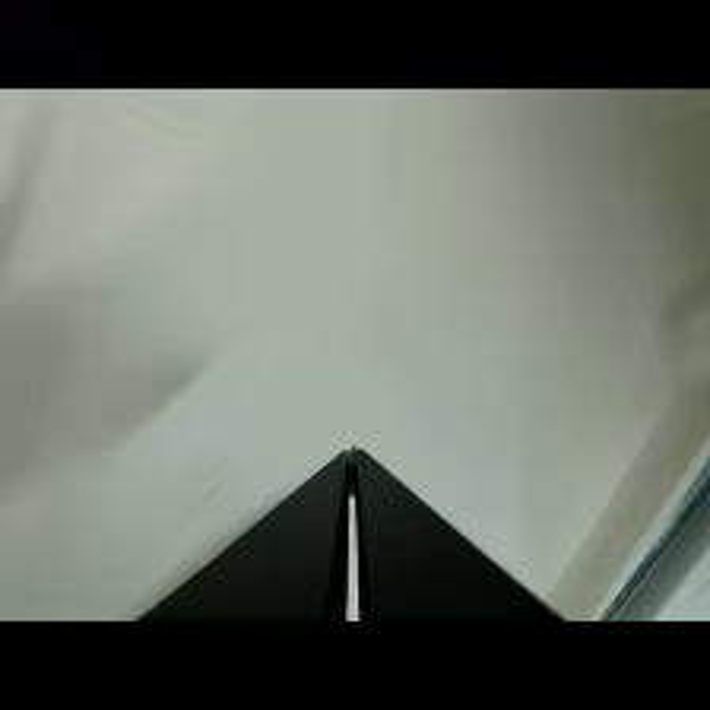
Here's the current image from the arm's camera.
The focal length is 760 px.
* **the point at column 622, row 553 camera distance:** 12.2 inches.
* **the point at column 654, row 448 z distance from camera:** 12.6 inches.
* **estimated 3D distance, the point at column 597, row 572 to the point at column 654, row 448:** 2.3 inches.
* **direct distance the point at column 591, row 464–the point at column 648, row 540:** 1.8 inches.
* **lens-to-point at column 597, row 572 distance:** 12.0 inches.
